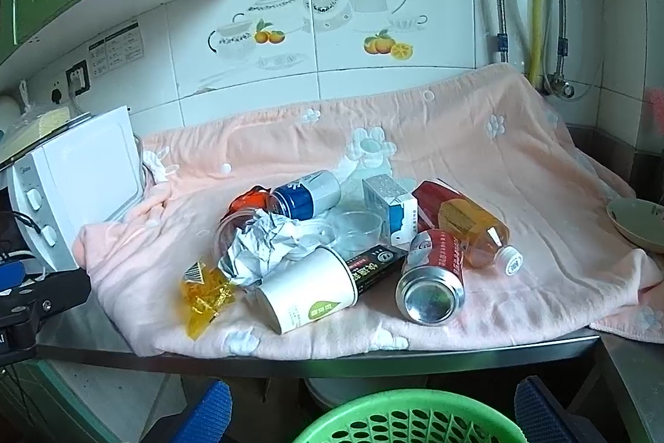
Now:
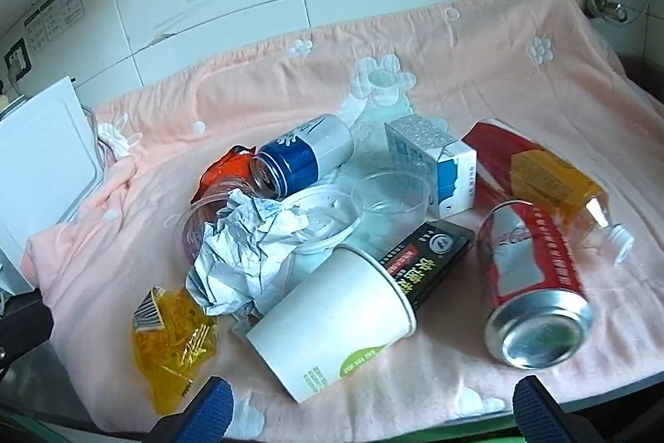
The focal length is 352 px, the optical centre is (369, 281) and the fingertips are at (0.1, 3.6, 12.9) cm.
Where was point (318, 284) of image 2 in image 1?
[302, 262]
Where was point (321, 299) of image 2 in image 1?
[303, 269]
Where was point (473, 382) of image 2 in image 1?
[387, 326]
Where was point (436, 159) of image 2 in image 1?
[389, 204]
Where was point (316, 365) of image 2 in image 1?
[295, 305]
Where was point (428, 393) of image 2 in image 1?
[359, 329]
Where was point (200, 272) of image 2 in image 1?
[230, 256]
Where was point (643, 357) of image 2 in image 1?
[518, 328]
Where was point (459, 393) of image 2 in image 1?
[378, 331]
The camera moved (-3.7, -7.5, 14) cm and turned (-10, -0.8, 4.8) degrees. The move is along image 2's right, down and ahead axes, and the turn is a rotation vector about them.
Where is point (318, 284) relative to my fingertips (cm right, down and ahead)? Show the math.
In image 1: (302, 262)
Lens distortion: small
With the camera's turn undone = (302, 262) rotated by (10, 0.8, -4.8) degrees = (302, 205)
Shift in y = 205 - 284 = -79 px
Pixels from centre = 205 - 281 = -76 px
Depth = (focal length * move down - pixels from centre * move ahead) / shift = (352 * (-7.5) - (-76) * 14) / (-79) = (-2640 - (-1064)) / (-79) = -1576 / (-79) = 19.9 cm
Right of the camera = (x - centre x) * depth / focal length = (318 - 369) * 19.9 / 352 = -2.9 cm
Down from the camera = (y - centre y) * depth / focal length = (284 - 281) * 19.9 / 352 = 0.2 cm
Offset = (right, down, depth) - fingertips = (-2.9, 0.2, 19.9) - (0.1, 3.6, 12.9) = (-3.0, -3.4, 7.0) cm
Would closing now pinch that exact spot? no
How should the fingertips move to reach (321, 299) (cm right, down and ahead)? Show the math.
In image 1: (303, 269)
Lens distortion: small
With the camera's turn undone = (303, 269) rotated by (10, 0.8, -4.8) degrees = (303, 212)
Shift in y = 212 - 299 = -87 px
Pixels from centre = 212 - 281 = -69 px
Depth = (focal length * move down - pixels from centre * move ahead) / shift = (352 * (-7.5) - (-69) * 14) / (-87) = (-2640 - (-966)) / (-87) = -1674 / (-87) = 19.2 cm
Right of the camera = (x - centre x) * depth / focal length = (321 - 369) * 19.2 / 352 = -2.6 cm
Down from the camera = (y - centre y) * depth / focal length = (299 - 281) * 19.2 / 352 = 1.0 cm
Offset = (right, down, depth) - fingertips = (-2.6, 1.0, 19.2) - (0.1, 3.6, 12.9) = (-2.7, -2.6, 6.3) cm
Would closing now pinch that exact spot? no
